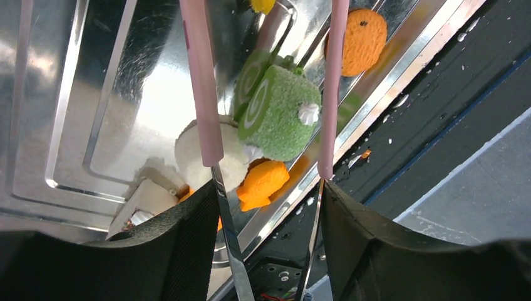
1. An arm moving in from the image's left side grabs the first object it reaches horizontally. Which is it, the orange fish pastry near (261,183) or the orange cookie near (365,41)?
the orange fish pastry
2. In standard pixel coordinates, does the green swirl roll near (278,110) have a larger x-coordinate than the orange cookie near (365,41)?
no
